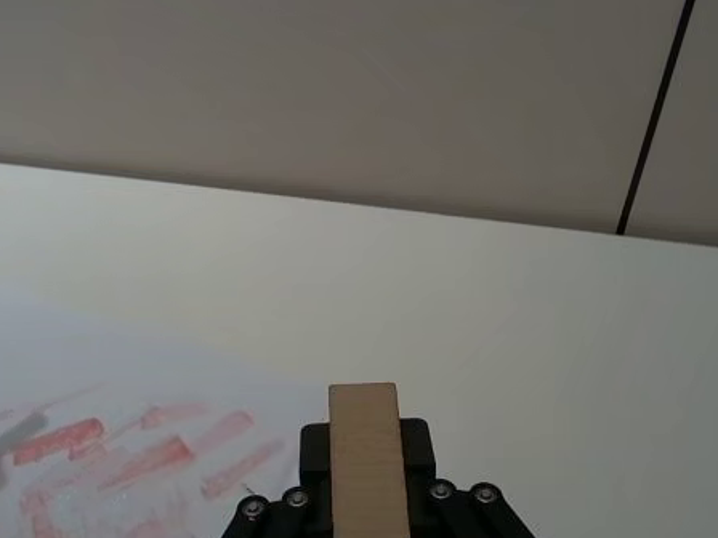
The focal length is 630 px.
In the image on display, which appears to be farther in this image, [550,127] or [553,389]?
[550,127]

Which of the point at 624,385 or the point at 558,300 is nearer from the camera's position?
the point at 624,385

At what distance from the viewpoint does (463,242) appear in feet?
1.291

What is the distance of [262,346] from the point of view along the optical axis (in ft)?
1.128

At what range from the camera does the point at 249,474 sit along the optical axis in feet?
0.936

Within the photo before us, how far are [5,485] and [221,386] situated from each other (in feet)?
0.353

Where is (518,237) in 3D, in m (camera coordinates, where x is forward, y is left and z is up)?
(0.393, -0.098, 0.019)

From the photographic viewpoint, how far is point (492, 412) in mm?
312

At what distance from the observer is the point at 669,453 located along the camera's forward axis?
0.951 ft

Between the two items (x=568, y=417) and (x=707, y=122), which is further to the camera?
(x=707, y=122)

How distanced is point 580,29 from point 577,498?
0.730 ft

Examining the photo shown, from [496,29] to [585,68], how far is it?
0.165 ft

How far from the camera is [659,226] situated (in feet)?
1.264

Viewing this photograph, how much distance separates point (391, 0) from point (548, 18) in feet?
0.261

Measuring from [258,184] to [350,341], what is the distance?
15.5 centimetres

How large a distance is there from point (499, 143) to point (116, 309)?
24.5cm

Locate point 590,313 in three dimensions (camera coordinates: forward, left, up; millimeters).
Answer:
(351, -128, -24)

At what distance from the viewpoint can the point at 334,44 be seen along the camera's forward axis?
355 mm

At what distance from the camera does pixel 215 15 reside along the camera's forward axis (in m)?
0.360

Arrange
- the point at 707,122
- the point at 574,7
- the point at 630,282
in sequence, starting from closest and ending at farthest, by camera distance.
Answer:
1. the point at 574,7
2. the point at 707,122
3. the point at 630,282

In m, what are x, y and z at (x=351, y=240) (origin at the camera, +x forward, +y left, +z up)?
(0.401, 0.005, 0.018)

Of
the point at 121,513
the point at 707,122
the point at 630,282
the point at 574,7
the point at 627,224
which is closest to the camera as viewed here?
the point at 121,513

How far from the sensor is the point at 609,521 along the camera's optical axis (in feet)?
0.870
